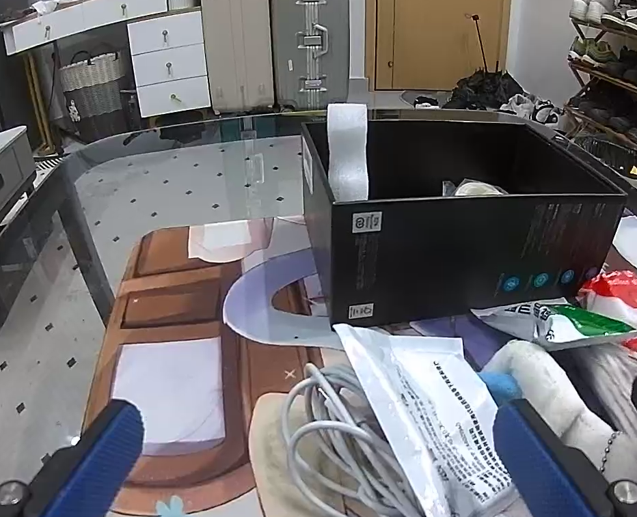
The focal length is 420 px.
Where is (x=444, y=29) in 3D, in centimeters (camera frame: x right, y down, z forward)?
(75.1, -138.8, 217.5)

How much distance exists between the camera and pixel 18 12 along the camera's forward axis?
1351 mm

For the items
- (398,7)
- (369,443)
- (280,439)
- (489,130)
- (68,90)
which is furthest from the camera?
(398,7)

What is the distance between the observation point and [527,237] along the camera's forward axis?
0.198m

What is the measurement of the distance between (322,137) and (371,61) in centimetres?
230.1

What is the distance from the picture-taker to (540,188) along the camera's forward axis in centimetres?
27.5

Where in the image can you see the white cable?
(377, 483)

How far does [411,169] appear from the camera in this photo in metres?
0.294

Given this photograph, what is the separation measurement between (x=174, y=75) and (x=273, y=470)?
193.5cm

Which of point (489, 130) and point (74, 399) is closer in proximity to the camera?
point (74, 399)

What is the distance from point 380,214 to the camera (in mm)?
178

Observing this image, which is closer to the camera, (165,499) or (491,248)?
(165,499)

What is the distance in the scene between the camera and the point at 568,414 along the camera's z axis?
0.131 metres

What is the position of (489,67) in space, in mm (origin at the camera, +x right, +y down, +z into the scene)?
(1091, -1237, 2342)

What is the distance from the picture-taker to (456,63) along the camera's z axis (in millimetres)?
2310

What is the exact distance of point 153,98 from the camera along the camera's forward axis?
1.772 metres

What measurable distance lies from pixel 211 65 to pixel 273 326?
1.817 metres

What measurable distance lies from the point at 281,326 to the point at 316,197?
0.071 metres
